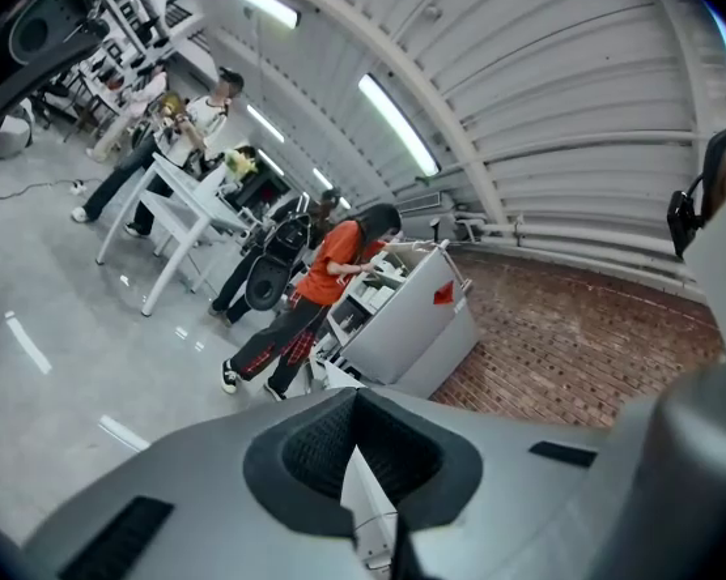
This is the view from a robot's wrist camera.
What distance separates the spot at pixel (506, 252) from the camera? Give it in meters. 2.107m
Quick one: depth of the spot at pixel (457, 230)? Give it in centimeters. 256.0cm
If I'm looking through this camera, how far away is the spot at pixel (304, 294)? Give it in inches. 42.7in
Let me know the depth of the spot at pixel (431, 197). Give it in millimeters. 2556mm
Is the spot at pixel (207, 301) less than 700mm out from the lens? no
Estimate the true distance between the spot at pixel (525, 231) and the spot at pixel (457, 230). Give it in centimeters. 103.8cm
